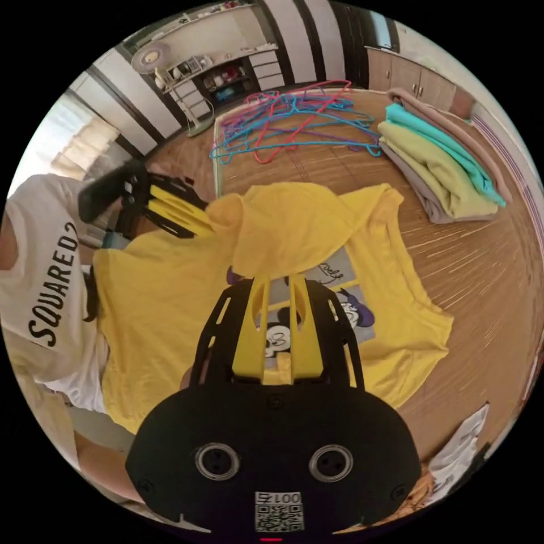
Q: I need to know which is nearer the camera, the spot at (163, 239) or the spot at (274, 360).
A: That's the spot at (274, 360).
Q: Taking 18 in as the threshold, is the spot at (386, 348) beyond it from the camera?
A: no
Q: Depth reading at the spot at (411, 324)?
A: About 6.9 in from the camera.
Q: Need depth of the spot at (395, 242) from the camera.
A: The spot at (395, 242) sits about 8.2 in away.
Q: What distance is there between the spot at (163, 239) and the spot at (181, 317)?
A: ~5.9 in
